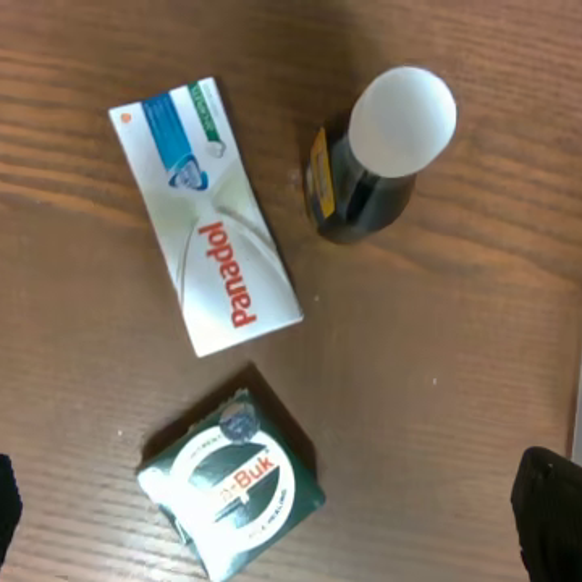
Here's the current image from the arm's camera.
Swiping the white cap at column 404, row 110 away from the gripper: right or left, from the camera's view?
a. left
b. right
b
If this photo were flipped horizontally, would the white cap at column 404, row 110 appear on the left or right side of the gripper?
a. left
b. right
a
